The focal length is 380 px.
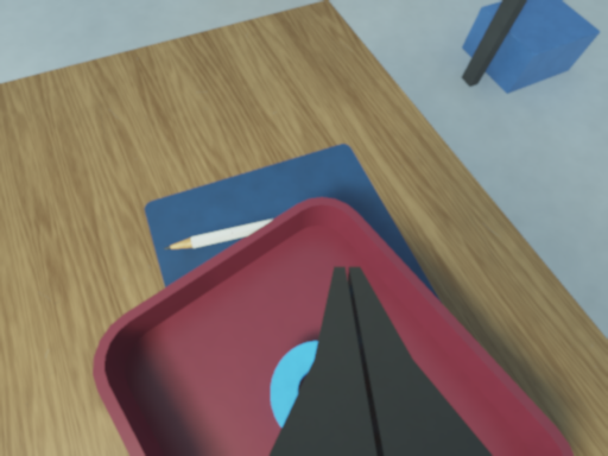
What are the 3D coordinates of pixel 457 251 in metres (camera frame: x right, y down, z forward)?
(0.146, 0.022, 0.356)

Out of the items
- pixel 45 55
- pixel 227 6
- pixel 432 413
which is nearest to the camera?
pixel 432 413

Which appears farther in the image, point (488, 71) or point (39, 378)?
point (488, 71)

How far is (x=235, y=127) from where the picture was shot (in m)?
0.409

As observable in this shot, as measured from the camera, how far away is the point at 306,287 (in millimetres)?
328

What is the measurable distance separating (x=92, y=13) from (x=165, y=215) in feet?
6.608

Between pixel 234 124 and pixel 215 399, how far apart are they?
27.5 cm

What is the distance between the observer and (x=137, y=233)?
1.133 feet

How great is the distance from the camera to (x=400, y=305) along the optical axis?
1.067 ft

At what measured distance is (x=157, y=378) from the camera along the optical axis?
0.945 ft

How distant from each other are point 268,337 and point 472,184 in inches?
10.21

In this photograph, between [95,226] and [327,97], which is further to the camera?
[327,97]

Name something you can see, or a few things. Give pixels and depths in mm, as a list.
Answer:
- pencil [217, 236]: 337 mm
- tray [270, 305]: 319 mm

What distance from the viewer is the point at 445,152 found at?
410mm

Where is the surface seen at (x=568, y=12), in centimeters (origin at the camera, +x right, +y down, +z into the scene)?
(119.5, -97.5, 169.8)

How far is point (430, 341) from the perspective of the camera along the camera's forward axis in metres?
0.313

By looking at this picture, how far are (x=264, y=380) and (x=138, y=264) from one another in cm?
15.0

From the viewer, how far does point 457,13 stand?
6.562 ft
